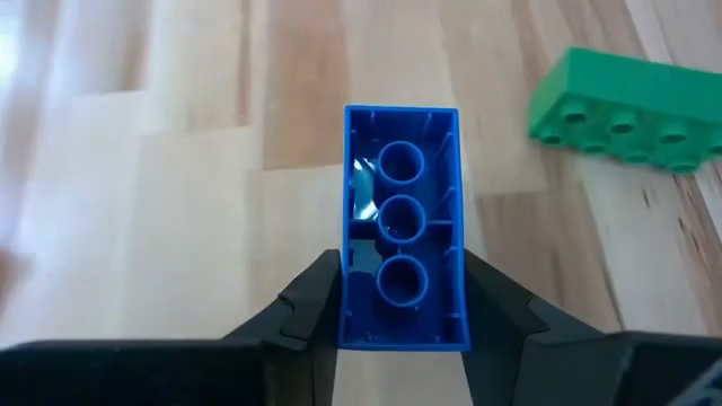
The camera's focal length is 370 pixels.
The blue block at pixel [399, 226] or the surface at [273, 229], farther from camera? The surface at [273, 229].
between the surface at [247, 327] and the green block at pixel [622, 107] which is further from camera The green block at pixel [622, 107].
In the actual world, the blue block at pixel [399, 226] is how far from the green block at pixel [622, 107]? 8.8 centimeters.
